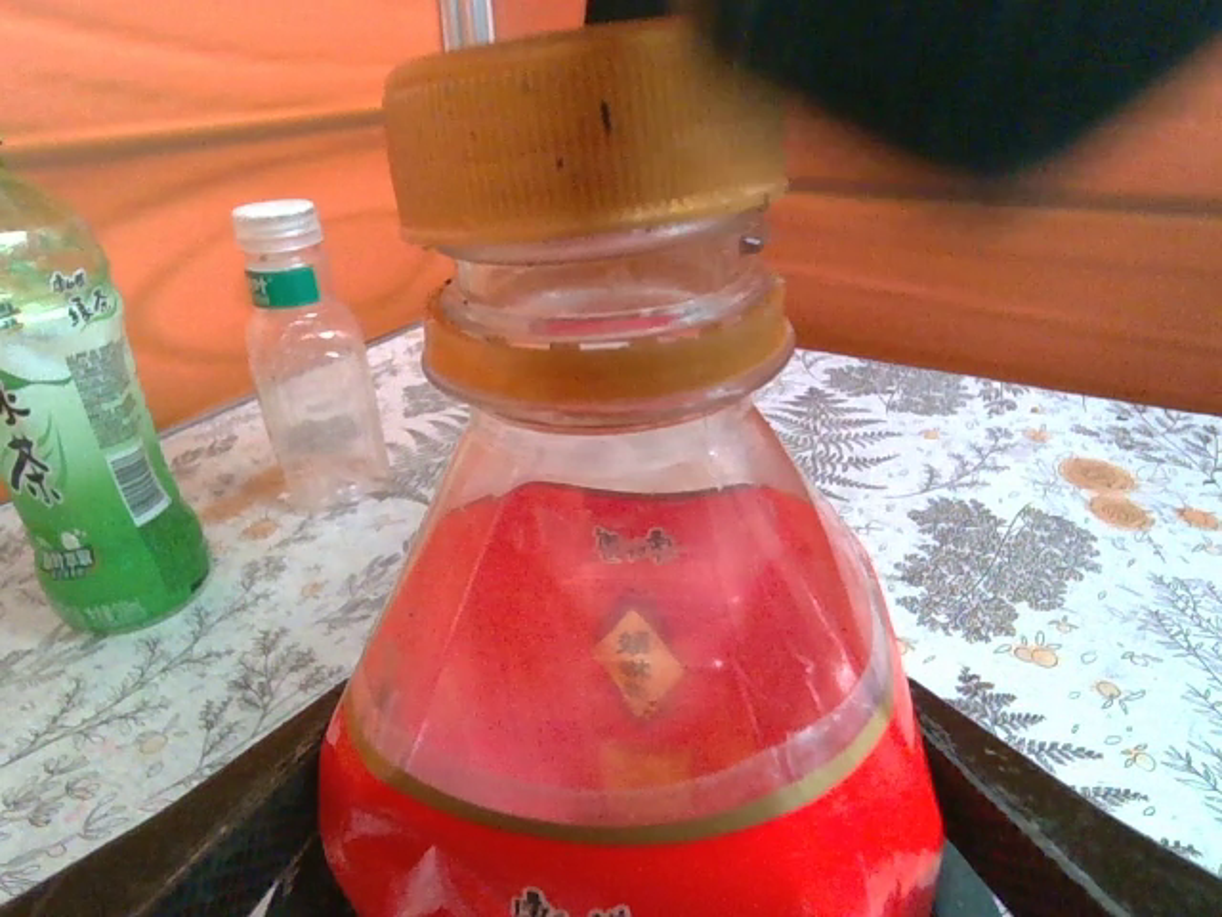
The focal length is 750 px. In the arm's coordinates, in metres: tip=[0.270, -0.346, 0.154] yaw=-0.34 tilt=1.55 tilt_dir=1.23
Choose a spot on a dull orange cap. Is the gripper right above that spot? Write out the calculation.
Dull orange cap: at (583, 132)
Spot straight below the gripper: (625, 713)
Error right in the image ≈ -0.002 m
Error up in the image ≈ -0.007 m, after correcting for the viewing angle (in raw pixels, the point is above the landing spot)
Image right, in the arm's axes = (cos(yaw), sin(yaw)) = (cos(-0.34), sin(-0.34)) = (0.943, -0.333)
Image up, in the arm's axes = (-sin(yaw), cos(yaw)) = (0.333, 0.943)
Move = error right × image right + error up × image up = -0.002 × (0.943, -0.333) + (-0.007) × (0.333, 0.943) = (-0.004, -0.006) m
New position = tip + move = (0.270, -0.346) + (-0.004, -0.006) = (0.266, -0.352) m
Distance to move = √((-0.004)² + (-0.006)²) = 0.007 m
Lined up (within 0.02 m)? 0.007 < 0.02, so yes
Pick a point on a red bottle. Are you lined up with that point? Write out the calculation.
Red bottle: at (631, 747)
Spot straight below the gripper: (625, 713)
Error right in the image ≈ 0.000 m
Error up in the image ≈ -0.025 m
Image right, in the arm's axes = (cos(yaw), sin(yaw)) = (cos(-0.34), sin(-0.34)) = (0.943, -0.333)
Image up, in the arm's axes = (-sin(yaw), cos(yaw)) = (0.333, 0.943)
Move = error right × image right + error up × image up = 0.000 × (0.943, -0.333) + (-0.025) × (0.333, 0.943) = (-0.008, -0.024) m
New position = tip + move = (0.270, -0.346) + (-0.008, -0.024) = (0.262, -0.370) m
Distance to move = √((-0.008)² + (-0.024)²) = 0.025 m
Lined up (within 0.02 m)? 0.025 ≥ 0.02, so no
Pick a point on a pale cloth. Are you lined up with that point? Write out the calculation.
Pale cloth: at (1068, 575)
Spot straight below the gripper: (625, 713)
Error right in the image ≈ 0.207 m
Error up in the image ≈ 0.219 m
Image right, in the arm's axes = (cos(yaw), sin(yaw)) = (cos(-0.34), sin(-0.34)) = (0.943, -0.333)
Image up, in the arm's axes = (-sin(yaw), cos(yaw)) = (0.333, 0.943)
Move = error right × image right + error up × image up = 0.207 × (0.943, -0.333) + 0.219 × (0.333, 0.943) = (0.268, 0.138) m
New position = tip + move = (0.270, -0.346) + (0.268, 0.138) = (0.538, -0.208) m
Distance to move = √(0.268² + 0.138²) = 0.301 m
Lined up (within 0.02 m)? 0.301 ≥ 0.02, so no
